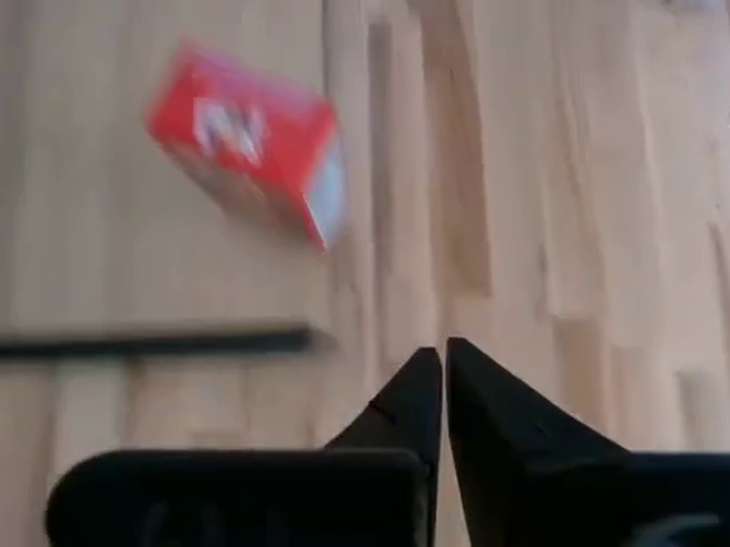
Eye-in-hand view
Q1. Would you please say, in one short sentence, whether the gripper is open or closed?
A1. The gripper looks closed, with its fingertips almost touching.

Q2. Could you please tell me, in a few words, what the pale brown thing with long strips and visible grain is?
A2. A wooden surface

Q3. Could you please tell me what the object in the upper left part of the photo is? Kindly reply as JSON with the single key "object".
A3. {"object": "red box"}

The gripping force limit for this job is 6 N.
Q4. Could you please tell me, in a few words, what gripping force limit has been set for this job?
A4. 6 N

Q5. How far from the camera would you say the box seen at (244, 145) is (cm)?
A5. Around 21.0 cm.

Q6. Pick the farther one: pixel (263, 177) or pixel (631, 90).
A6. Pixel (631, 90).

